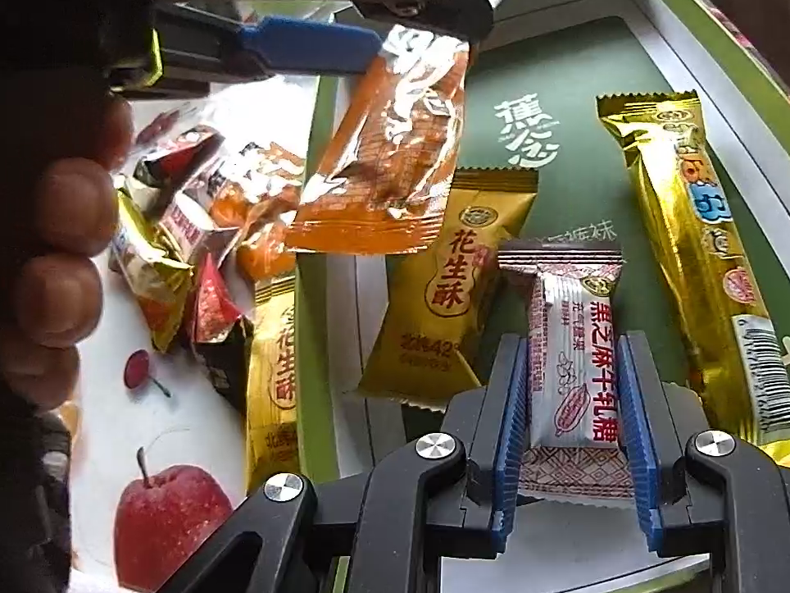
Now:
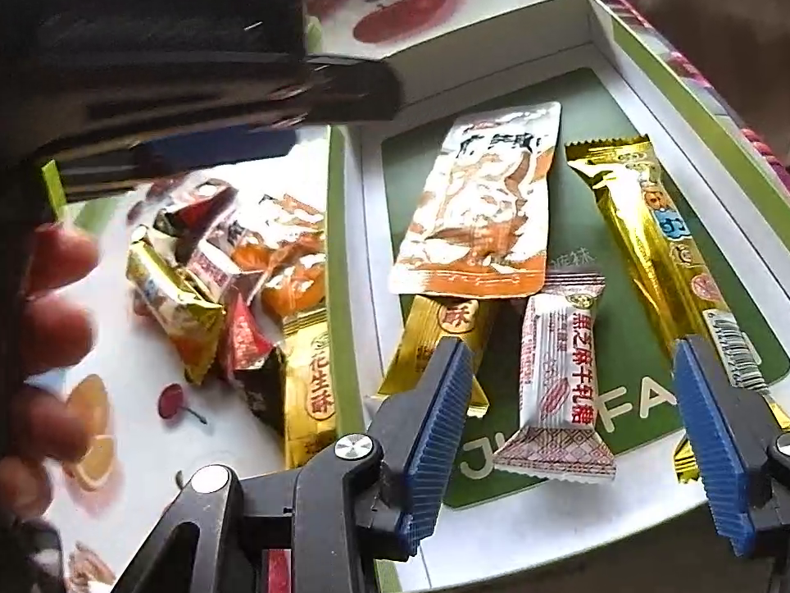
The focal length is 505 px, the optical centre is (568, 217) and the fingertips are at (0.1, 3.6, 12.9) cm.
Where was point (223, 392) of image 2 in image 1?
[188, 364]
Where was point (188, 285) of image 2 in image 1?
[160, 240]
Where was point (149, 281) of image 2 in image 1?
[121, 236]
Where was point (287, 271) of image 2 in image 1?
[265, 229]
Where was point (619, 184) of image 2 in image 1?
[654, 148]
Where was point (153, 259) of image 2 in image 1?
[128, 211]
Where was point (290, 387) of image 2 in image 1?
[254, 366]
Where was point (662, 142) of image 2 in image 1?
[705, 103]
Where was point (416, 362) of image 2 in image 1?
[401, 351]
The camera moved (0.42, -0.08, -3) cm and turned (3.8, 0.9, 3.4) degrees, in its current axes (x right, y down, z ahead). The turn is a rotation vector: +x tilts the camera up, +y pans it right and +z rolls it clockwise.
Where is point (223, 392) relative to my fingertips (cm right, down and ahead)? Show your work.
Match in image 1: (188, 364)
Lens distortion: too large to triangulate
Depth by eye ≈ 17.2 cm
Right of the camera ≈ -15.0 cm
Down from the camera ≈ 7.6 cm
From the fingertips = (right, down, depth) - fingertips = (-15.0, 7.6, 17.2) - (0.1, 3.6, 12.9) = (-15.1, 4.0, 4.3) cm
Between the fingers? no
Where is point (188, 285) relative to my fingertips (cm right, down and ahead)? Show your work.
Match in image 1: (160, 240)
Lens distortion: too large to triangulate
Depth by eye ≈ 19.3 cm
Right of the camera ≈ -18.5 cm
Down from the camera ≈ 3.3 cm
From the fingertips = (right, down, depth) - fingertips = (-18.5, 3.3, 19.3) - (0.1, 3.6, 12.9) = (-18.6, -0.3, 6.4) cm
Between the fingers? no
